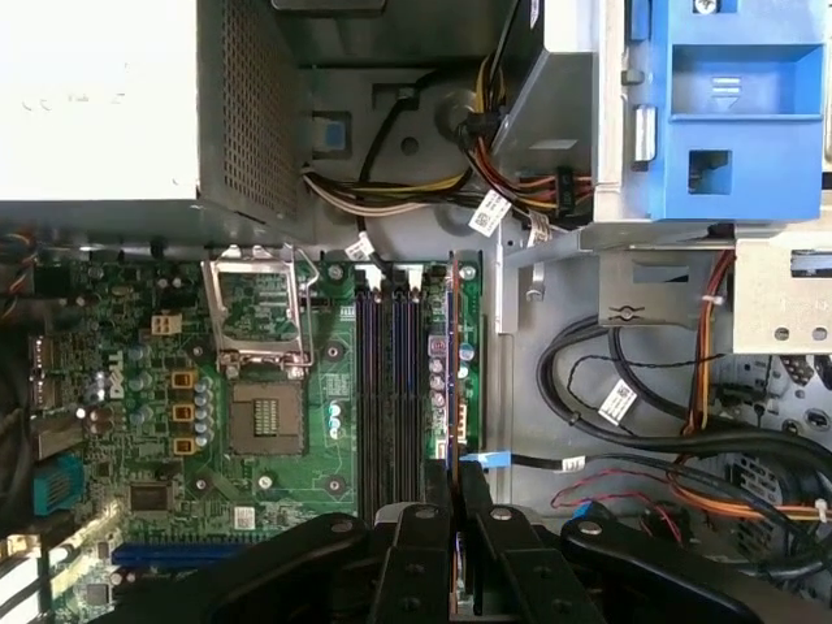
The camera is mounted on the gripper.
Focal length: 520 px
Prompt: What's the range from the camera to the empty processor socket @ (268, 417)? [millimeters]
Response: 284

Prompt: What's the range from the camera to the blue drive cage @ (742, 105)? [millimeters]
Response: 130

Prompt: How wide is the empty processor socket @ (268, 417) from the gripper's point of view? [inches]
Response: 1.6

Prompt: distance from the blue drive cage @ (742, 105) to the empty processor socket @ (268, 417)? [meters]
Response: 0.252

